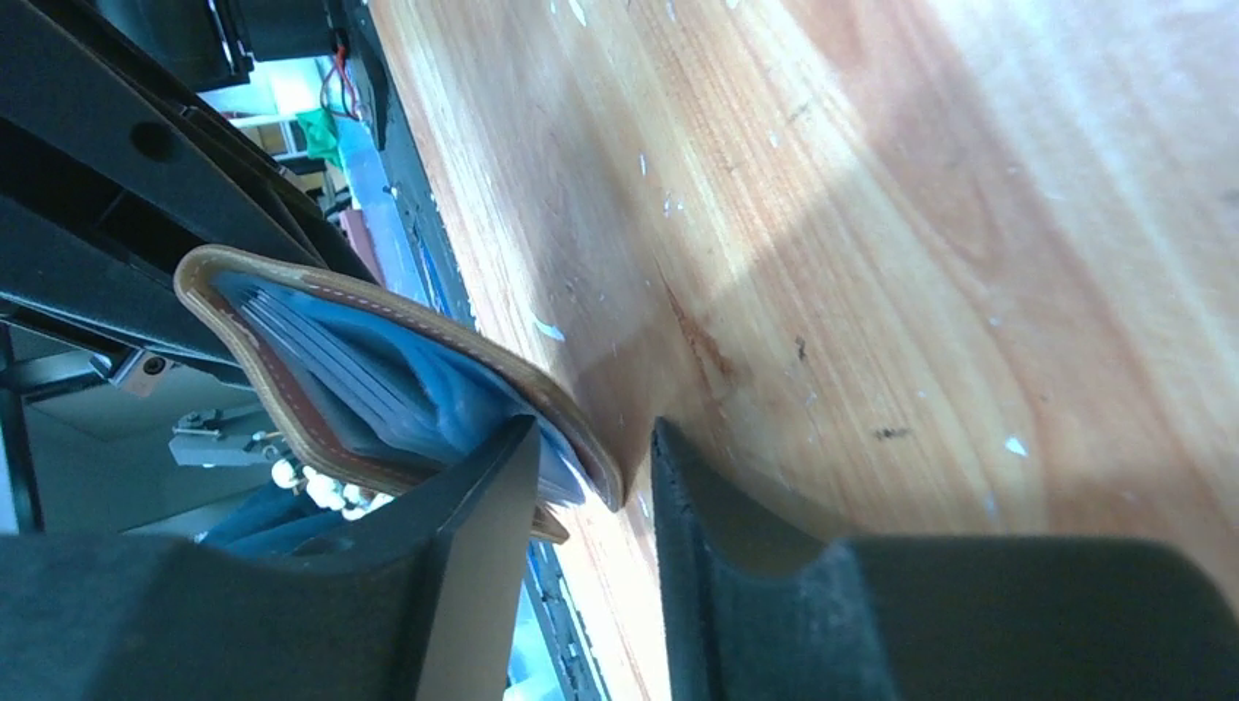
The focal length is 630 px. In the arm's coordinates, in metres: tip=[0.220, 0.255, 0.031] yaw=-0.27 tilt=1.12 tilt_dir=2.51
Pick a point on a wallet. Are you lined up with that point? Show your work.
Wallet: at (389, 387)
Where the gripper would land if lowered vertically: (588, 429)
Gap right in the picture: about -0.008 m
Gap up in the picture: about 0.020 m
Picture right, in the arm's axes = (cos(yaw), sin(yaw)) = (cos(-0.27), sin(-0.27)) = (0.964, -0.267)
Picture up, in the arm's axes = (-sin(yaw), cos(yaw)) = (0.267, 0.964)
Move = gap right * picture right + gap up * picture up = -0.008 * (0.964, -0.267) + 0.020 * (0.267, 0.964) = (-0.002, 0.021) m
Target = tip + move = (0.220, 0.255) + (-0.002, 0.021) = (0.218, 0.276) m
Length of the move = sqrt((-0.002)^2 + 0.021^2) = 0.021 m
Lined up (within 0.02 m)? 0.021 >= 0.02, so no
